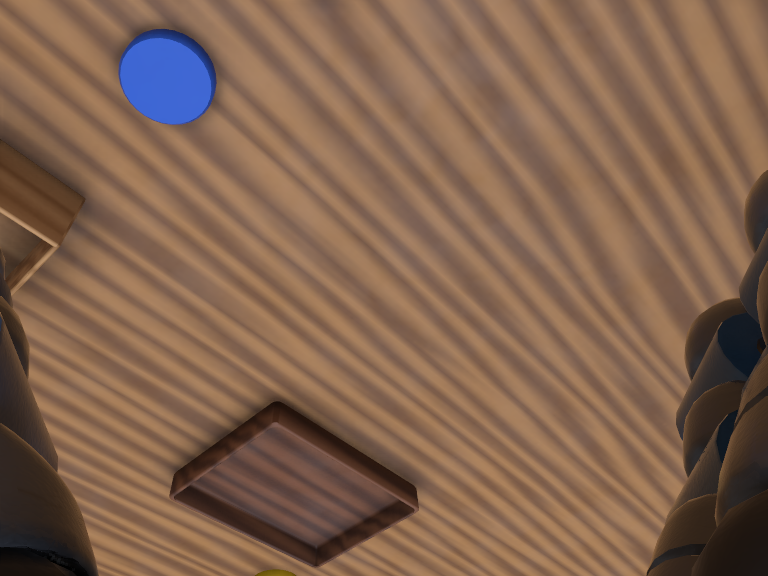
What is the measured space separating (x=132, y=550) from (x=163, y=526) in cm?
5.1

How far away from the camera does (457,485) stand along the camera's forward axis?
1.935 ft

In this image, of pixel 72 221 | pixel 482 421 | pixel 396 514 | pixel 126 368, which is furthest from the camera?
pixel 396 514

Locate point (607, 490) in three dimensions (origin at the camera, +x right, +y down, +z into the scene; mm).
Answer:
(208, 188, 611)

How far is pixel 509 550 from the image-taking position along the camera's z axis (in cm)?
66.5

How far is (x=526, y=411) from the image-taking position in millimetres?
533

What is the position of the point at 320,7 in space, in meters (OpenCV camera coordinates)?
(-0.032, -0.141, 0.329)

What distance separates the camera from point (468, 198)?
0.405 metres

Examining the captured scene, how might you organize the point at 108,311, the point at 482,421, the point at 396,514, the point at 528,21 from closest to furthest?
1. the point at 528,21
2. the point at 108,311
3. the point at 482,421
4. the point at 396,514

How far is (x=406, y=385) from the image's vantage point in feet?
1.655

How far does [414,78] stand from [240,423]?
0.994 ft

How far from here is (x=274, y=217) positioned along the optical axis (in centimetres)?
40.3

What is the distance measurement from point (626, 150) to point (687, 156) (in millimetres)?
39

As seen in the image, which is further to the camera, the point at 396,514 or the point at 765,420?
the point at 396,514

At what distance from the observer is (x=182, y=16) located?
327 mm

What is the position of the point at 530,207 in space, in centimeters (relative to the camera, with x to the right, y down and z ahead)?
(9.2, -5.0, 41.2)

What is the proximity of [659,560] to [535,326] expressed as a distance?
0.396 m

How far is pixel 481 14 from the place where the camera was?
33.7cm

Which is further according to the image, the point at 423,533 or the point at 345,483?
the point at 423,533

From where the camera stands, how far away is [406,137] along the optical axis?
37.6 cm

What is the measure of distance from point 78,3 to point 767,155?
39.6 centimetres

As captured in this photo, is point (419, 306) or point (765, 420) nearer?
point (765, 420)

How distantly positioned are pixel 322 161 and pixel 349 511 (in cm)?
35.0
